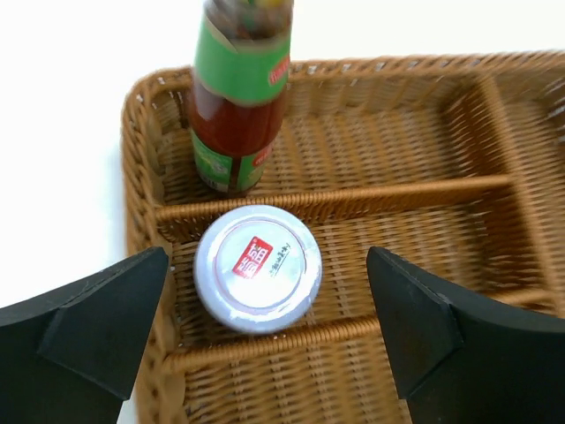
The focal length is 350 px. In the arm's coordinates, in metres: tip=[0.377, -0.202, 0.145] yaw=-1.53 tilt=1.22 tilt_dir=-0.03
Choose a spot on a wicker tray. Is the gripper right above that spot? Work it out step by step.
Wicker tray: at (425, 158)
Where the gripper would land: (259, 263)
Error right in the image ≈ 0.159 m
Error up in the image ≈ 0.115 m
Image right, in the arm's axes = (cos(yaw), sin(yaw)) = (cos(-1.53), sin(-1.53)) = (0.041, -0.999)
Image up, in the arm's axes = (-sin(yaw), cos(yaw)) = (0.999, 0.041)
Move = error right * image right + error up * image up = 0.159 * (0.041, -0.999) + 0.115 * (0.999, 0.041) = (0.121, -0.154) m
New position = tip + move = (0.377, -0.202) + (0.121, -0.154) = (0.498, -0.356) m
Distance to move = sqrt(0.121^2 + (-0.154)^2) = 0.196 m
Lined up (within 0.02 m)? 0.196 >= 0.02, so no
